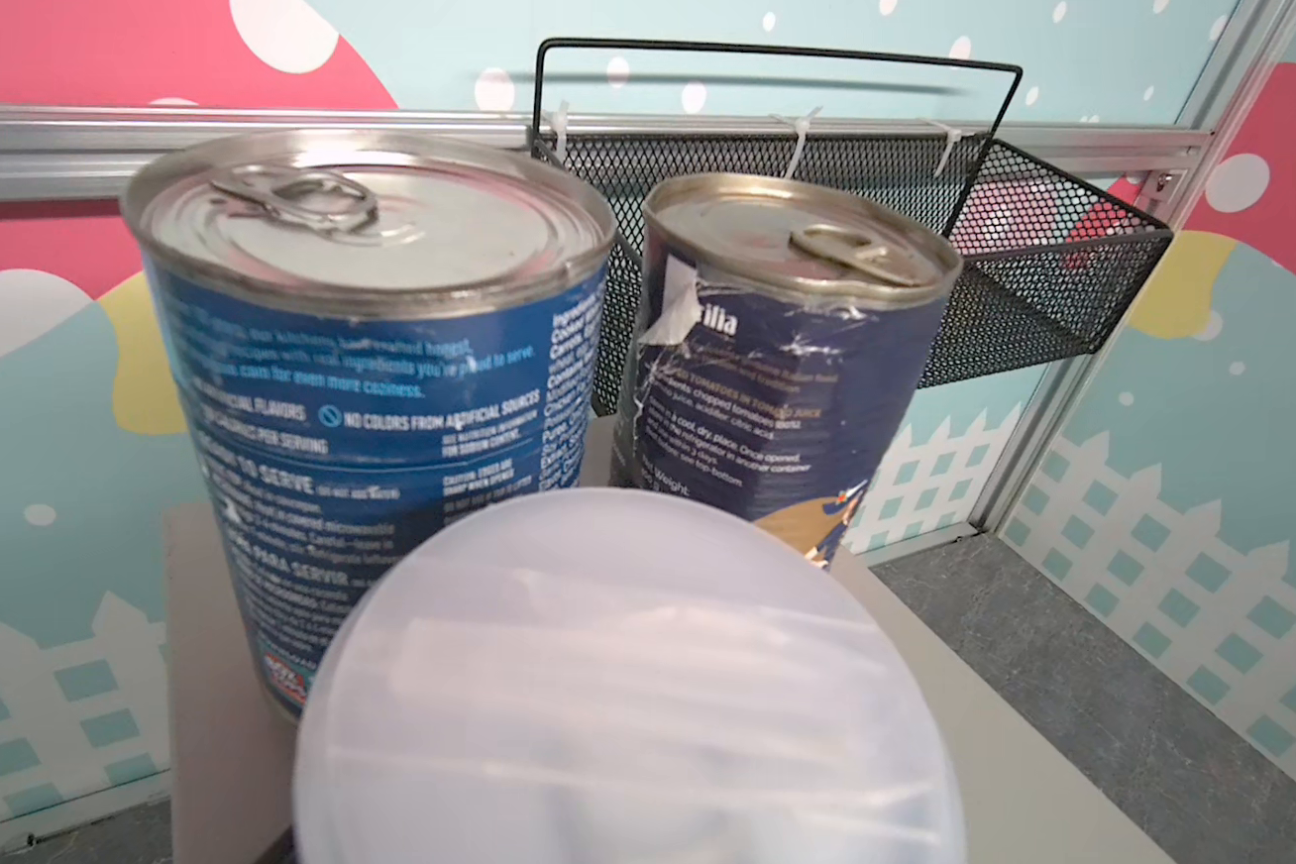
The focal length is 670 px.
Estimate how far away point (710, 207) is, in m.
0.16
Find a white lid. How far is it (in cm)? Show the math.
Location: (628, 827)
Edges: (296, 789), (952, 789)
Apparent size = 952 - 296 = 656 px
True size ≈ 7.0 cm
Depth = focal length · true size / apparent size = 670 · 7.0 / 656 = 7.1 cm
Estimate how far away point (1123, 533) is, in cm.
75.3
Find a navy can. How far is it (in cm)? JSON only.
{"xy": [794, 299], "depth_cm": 13.3}
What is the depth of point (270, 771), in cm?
15.5
